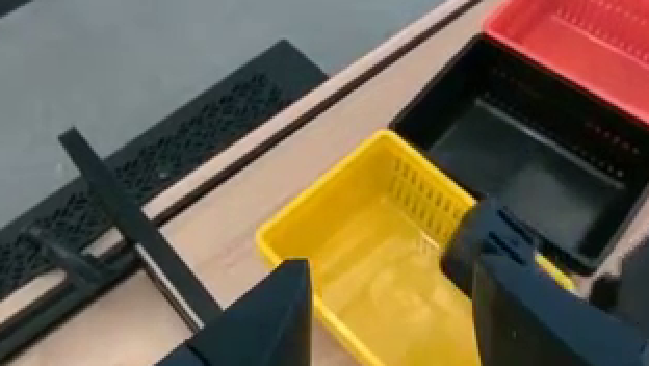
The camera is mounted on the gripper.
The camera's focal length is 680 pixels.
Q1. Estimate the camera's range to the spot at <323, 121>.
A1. Around 54.7 centimeters.

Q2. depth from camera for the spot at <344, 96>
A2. Around 57.7 centimeters.

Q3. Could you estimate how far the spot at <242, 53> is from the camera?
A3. Around 175.0 centimeters.

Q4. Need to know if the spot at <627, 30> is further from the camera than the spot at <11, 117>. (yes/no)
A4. No.

